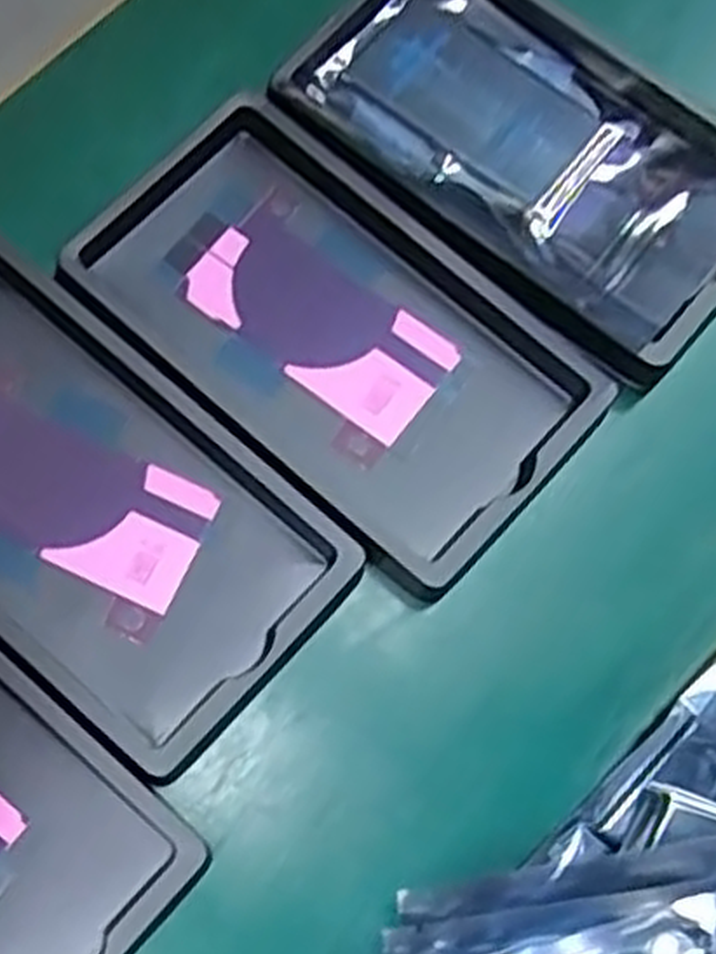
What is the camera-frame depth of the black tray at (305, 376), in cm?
33.4
